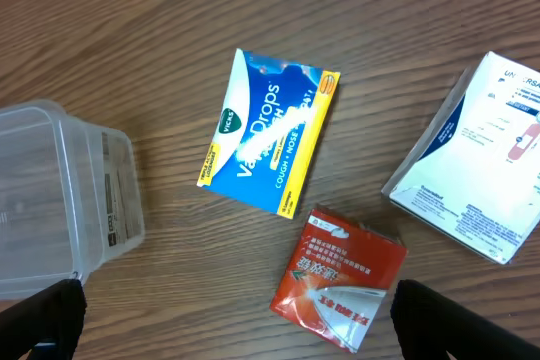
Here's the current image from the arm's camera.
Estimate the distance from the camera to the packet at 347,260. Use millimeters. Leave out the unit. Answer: 233
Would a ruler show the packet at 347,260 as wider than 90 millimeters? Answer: No.
